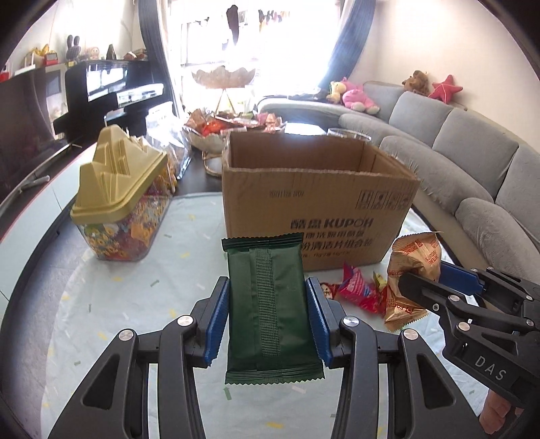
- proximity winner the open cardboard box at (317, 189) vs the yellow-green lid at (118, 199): The open cardboard box
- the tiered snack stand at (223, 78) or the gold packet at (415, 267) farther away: The tiered snack stand
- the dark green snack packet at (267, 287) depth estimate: 4.5 inches
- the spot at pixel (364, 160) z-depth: 12.3 inches
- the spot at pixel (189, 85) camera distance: 117.7 inches
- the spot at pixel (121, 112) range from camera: 53.8 inches
